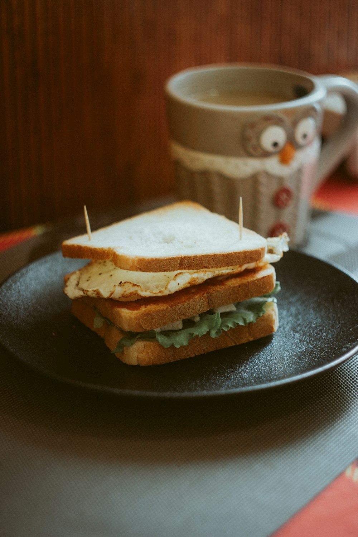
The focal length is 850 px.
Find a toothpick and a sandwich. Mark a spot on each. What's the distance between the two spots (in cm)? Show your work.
Toothpick: at (240, 217), depth ≈ 47.9 cm
Sandwich: at (174, 283), depth ≈ 45.2 cm
Offset across the image ≈ 5.2 cm
Depth offset = 47.9 - 45.2 = 2.7 cm
Total distance = √(offset across the image² + depth offset²) = √(5.2² + 2.7²) = 5.9 cm
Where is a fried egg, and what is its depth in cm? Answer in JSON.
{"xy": [151, 282], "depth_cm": 46.5}
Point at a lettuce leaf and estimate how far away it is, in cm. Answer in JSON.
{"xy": [201, 325], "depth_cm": 45.7}
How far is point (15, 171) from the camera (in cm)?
64.9
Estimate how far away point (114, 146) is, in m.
0.706
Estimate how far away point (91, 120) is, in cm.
67.8
